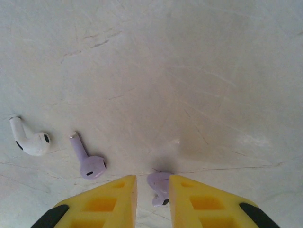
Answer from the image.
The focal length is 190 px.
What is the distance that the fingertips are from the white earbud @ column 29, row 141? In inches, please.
3.4
